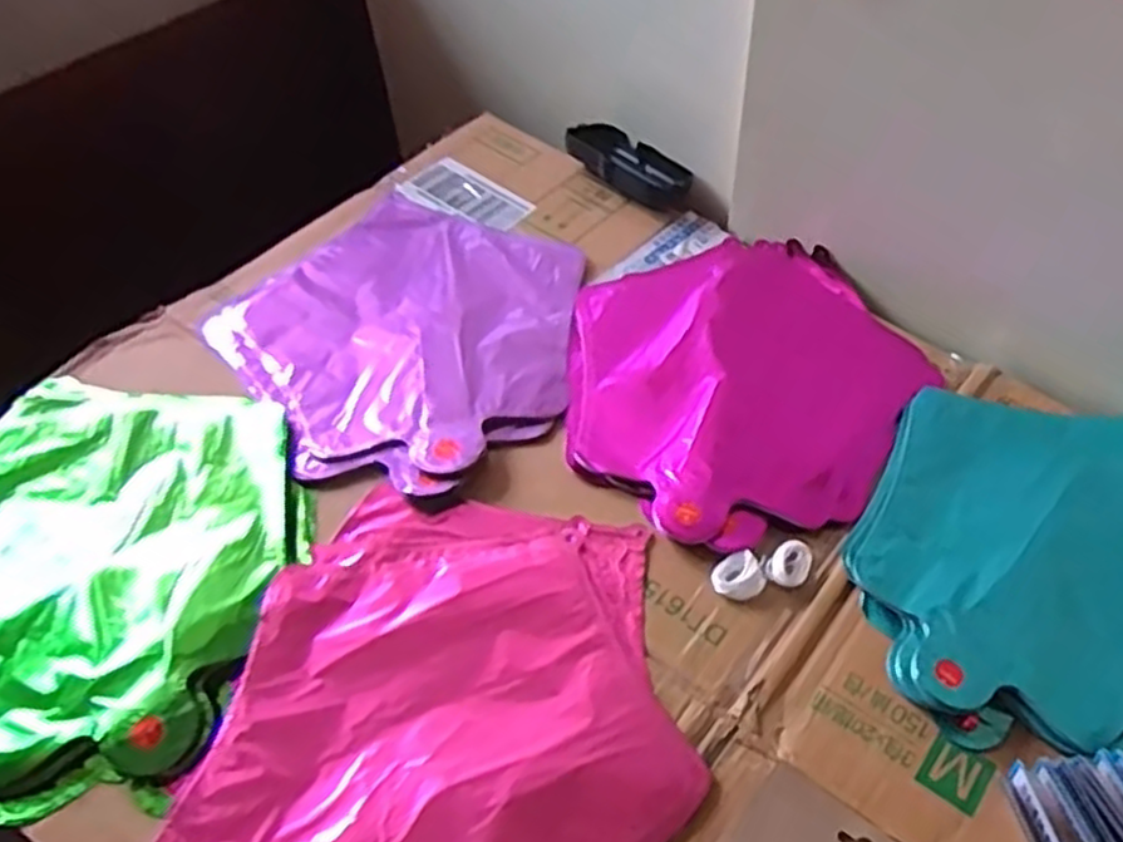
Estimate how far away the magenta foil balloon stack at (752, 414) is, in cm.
60.9
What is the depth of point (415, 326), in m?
0.610
